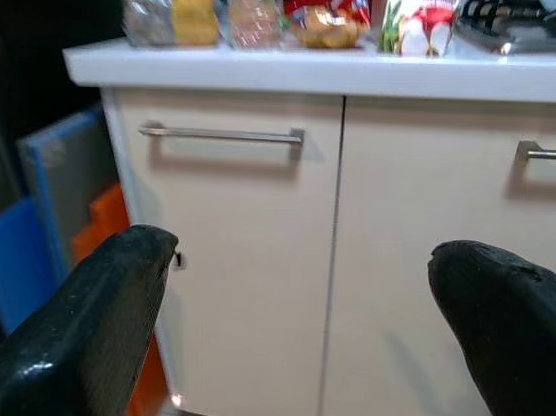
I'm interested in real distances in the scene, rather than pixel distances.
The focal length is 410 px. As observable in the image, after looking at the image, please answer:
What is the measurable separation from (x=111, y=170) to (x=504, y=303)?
0.580m

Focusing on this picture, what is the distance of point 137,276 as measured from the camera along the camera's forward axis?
7.6cm

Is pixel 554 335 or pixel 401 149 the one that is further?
pixel 401 149

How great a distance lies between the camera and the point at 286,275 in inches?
23.35

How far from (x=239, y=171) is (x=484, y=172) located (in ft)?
0.938

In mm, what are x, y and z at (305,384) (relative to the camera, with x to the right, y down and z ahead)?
(48, 317, 729)

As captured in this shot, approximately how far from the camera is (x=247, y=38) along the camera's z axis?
18.27 inches

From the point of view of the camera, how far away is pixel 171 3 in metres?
0.467

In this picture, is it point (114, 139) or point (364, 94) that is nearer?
point (364, 94)

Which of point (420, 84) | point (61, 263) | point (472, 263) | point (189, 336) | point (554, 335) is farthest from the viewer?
point (189, 336)

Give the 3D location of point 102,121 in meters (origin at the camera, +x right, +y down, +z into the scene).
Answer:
(-0.234, -0.115, 0.541)

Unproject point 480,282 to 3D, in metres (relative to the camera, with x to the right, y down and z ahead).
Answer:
(0.041, 0.015, 0.082)

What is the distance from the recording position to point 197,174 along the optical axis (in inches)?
21.01

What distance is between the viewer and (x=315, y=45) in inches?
18.11

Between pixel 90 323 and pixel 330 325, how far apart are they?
1.980 ft

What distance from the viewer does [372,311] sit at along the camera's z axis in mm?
600

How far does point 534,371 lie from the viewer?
68 millimetres

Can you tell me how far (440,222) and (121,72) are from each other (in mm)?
421

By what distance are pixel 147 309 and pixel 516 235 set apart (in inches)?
20.12

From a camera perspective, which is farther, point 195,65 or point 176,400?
point 176,400

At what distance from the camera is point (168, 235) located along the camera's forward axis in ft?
0.326

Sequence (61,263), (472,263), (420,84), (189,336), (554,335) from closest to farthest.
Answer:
(554,335)
(472,263)
(420,84)
(61,263)
(189,336)

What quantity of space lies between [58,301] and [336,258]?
51.1 cm
